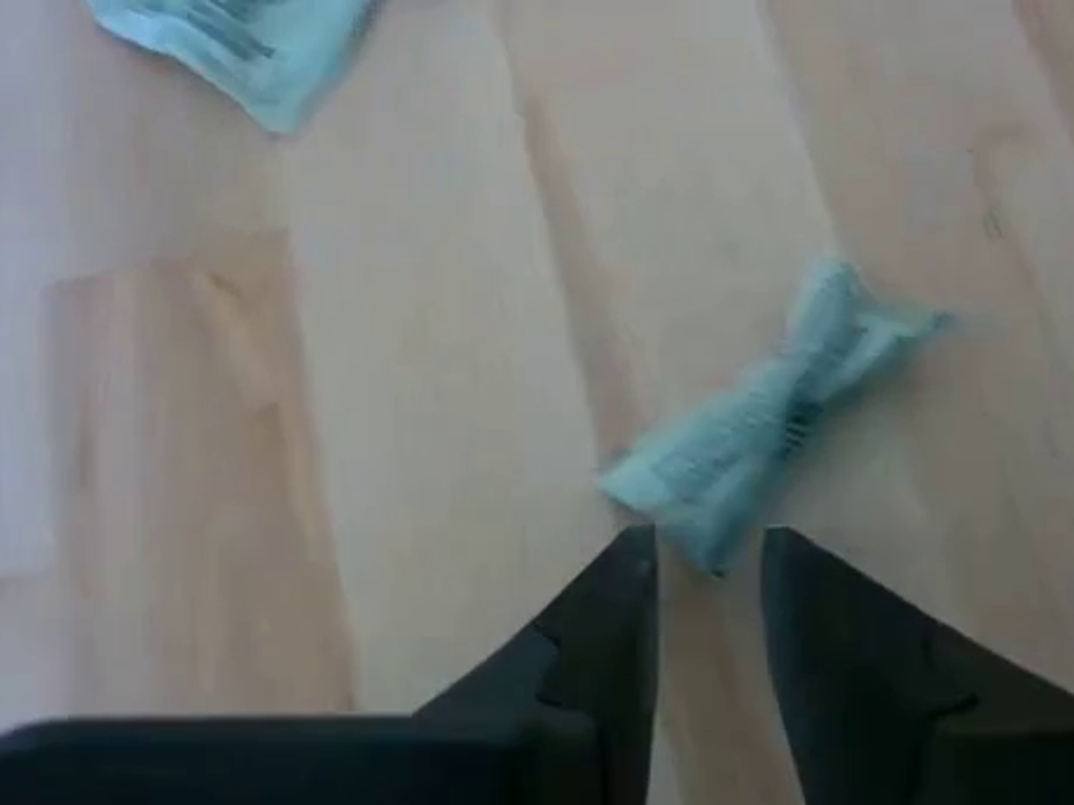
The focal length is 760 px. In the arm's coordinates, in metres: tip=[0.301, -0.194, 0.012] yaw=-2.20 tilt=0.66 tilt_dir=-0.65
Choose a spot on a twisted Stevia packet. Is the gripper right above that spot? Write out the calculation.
Twisted Stevia packet: pixel (773, 415)
Going straight down, the gripper lands at: (711, 562)
Error right in the image ≈ 0.010 m
Error up in the image ≈ 0.022 m
Image right, in the arm's axes = (cos(yaw), sin(yaw)) = (cos(-2.20), sin(-2.20)) = (-0.589, -0.808)
Image up, in the arm's axes = (-sin(yaw), cos(yaw)) = (0.808, -0.589)
Move = error right × image right + error up × image up = 0.010 × (-0.589, -0.808) + 0.022 × (0.808, -0.589) = (0.012, -0.021) m
Goal = tip + move = (0.301, -0.194) + (0.012, -0.021) = (0.313, -0.215) m
Distance to move = √(0.012² + (-0.021)²) = 0.024 m
Lined up (within 0.02 m)? 0.024 ≥ 0.02, so no
